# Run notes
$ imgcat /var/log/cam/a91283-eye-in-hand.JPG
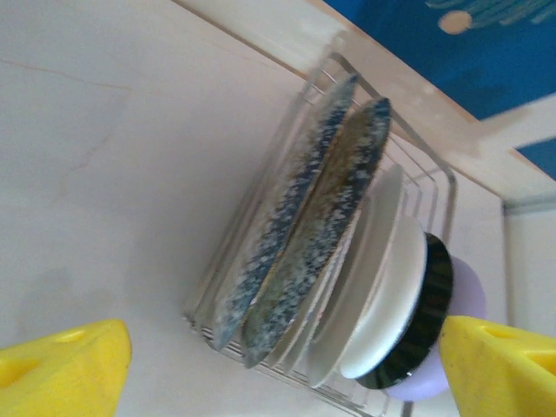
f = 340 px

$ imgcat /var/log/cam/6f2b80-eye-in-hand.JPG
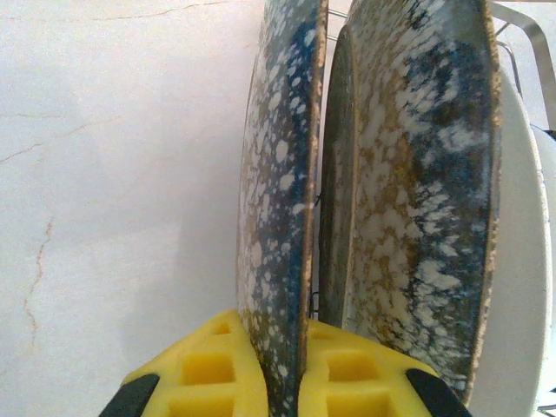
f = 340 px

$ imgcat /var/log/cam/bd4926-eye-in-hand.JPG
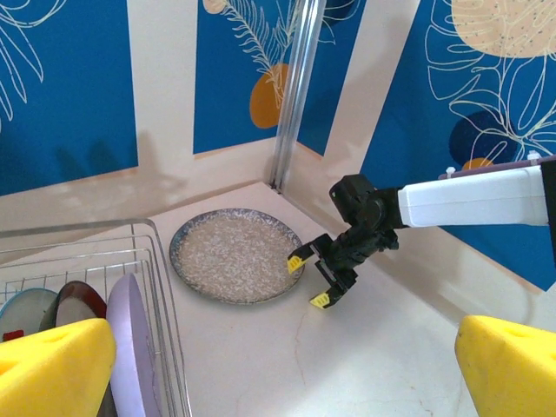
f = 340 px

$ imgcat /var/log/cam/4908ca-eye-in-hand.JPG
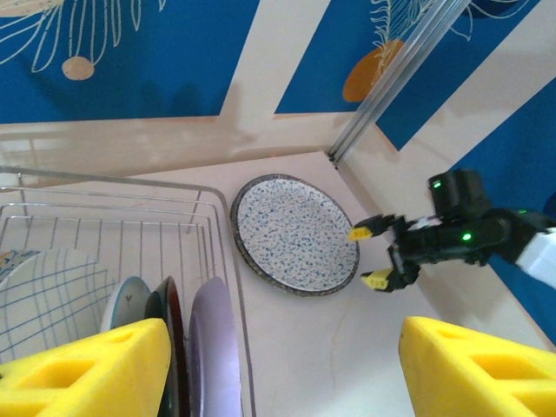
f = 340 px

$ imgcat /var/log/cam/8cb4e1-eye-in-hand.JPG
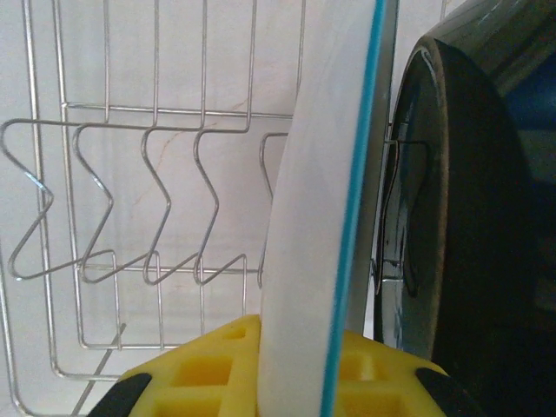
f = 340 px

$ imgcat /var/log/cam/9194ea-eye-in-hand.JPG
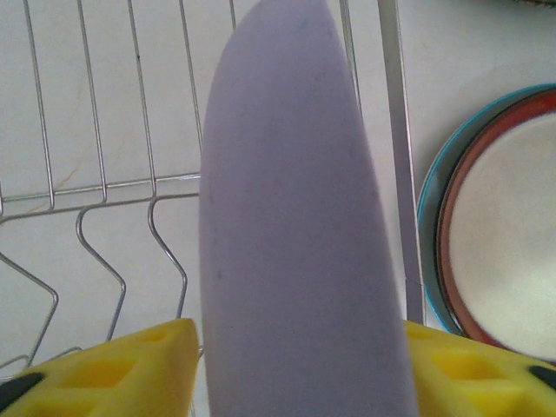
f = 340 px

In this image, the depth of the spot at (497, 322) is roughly 25cm.
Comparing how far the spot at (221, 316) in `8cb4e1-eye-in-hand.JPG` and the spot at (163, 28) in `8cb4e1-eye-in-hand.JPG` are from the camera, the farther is the spot at (221, 316) in `8cb4e1-eye-in-hand.JPG`.
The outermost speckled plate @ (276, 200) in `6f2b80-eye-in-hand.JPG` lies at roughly 7cm from the camera.
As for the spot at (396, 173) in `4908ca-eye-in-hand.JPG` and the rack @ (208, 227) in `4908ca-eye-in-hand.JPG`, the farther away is the spot at (396, 173) in `4908ca-eye-in-hand.JPG`.
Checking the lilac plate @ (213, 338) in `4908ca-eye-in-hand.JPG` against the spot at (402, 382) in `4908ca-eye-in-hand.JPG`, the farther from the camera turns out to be the spot at (402, 382) in `4908ca-eye-in-hand.JPG`.
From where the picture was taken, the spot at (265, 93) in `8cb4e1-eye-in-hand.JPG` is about 24cm away.
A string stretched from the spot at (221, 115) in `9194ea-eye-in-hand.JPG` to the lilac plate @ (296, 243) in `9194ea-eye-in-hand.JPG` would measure 3cm.
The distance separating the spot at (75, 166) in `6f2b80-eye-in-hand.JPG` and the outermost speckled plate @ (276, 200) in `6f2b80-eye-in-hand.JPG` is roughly 28cm.
